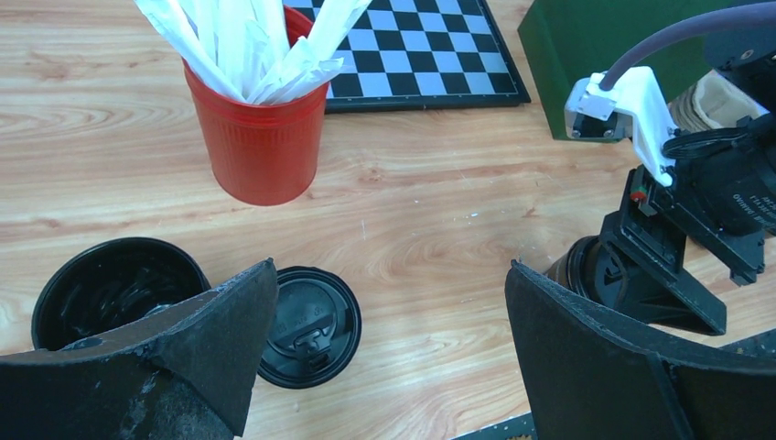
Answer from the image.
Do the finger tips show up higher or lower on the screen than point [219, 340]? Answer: Higher.
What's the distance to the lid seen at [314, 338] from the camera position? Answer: Approx. 31.0 cm.
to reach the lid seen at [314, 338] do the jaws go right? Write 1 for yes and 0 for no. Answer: 0
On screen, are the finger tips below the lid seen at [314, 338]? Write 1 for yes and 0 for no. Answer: 0.
